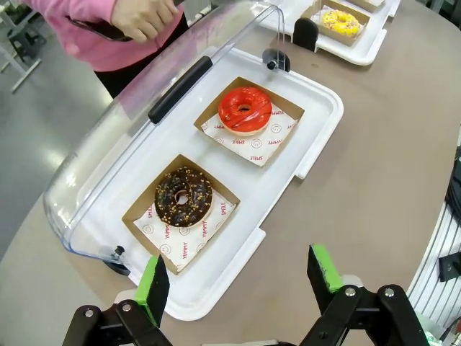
Q1. Confirm or deny: the red donut at (x=245, y=108) is wider than 220 mm.
A1. no

Q2. Based on this photo, what's the distance between the red donut at (x=245, y=108) and the cardboard box at (x=362, y=18)? Answer in a sentence.
A2. The real-world distance between the red donut at (x=245, y=108) and the cardboard box at (x=362, y=18) is approximately 424 mm.

Q3. Depth check: which is nearer the camera, the red donut at (x=245, y=108) or the cardboard box at (x=362, y=18)? Answer in a sentence.
A3. Checking the red donut at (x=245, y=108) against the cardboard box at (x=362, y=18), the one with less depth is the red donut.

